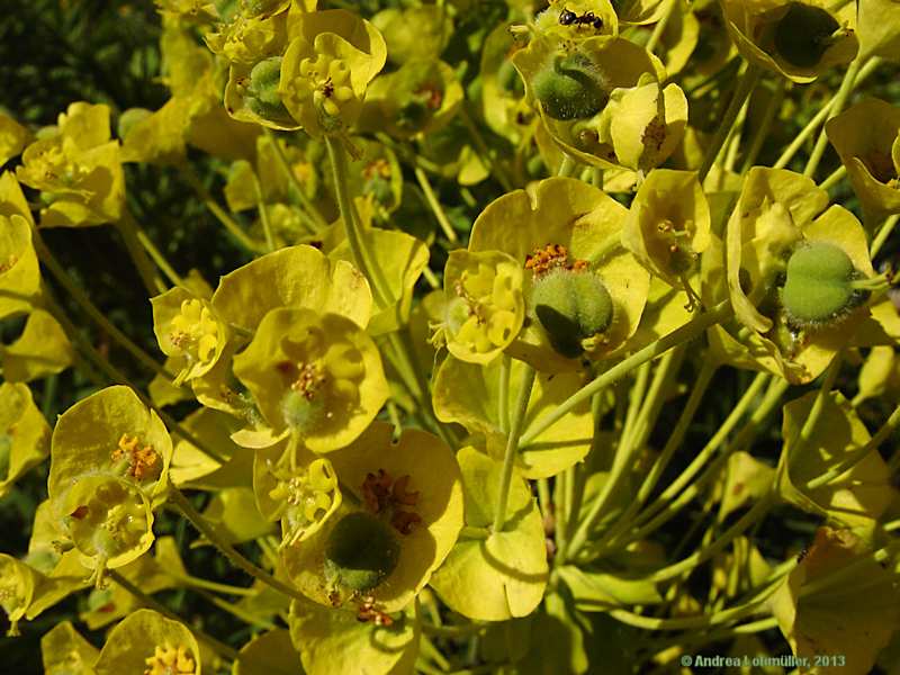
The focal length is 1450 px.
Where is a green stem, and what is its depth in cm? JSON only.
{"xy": [630, 366], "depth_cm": 9.5}
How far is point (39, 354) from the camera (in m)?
0.124
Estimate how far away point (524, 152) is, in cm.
13.4
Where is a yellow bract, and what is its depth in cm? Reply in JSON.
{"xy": [77, 170], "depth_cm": 12.0}
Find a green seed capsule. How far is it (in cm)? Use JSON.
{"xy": [572, 308], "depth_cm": 9.3}
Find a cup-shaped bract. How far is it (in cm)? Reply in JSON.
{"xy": [794, 276], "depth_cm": 9.3}
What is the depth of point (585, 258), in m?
0.102
